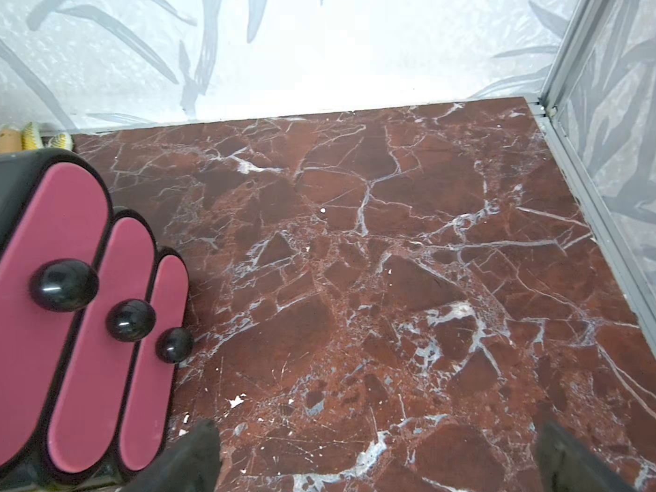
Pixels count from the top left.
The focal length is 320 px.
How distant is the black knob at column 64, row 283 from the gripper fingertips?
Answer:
20.5 cm.
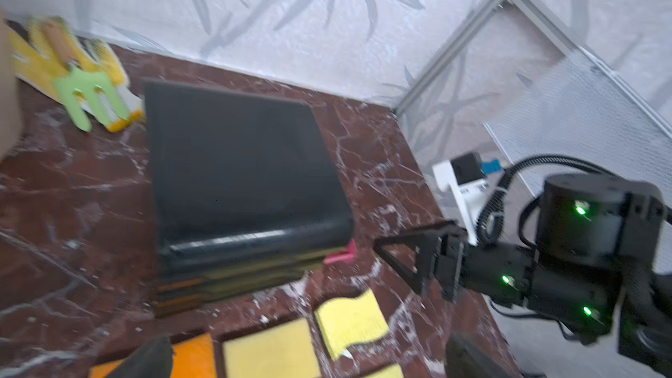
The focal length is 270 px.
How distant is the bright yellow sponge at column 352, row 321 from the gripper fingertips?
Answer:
35.3 cm.
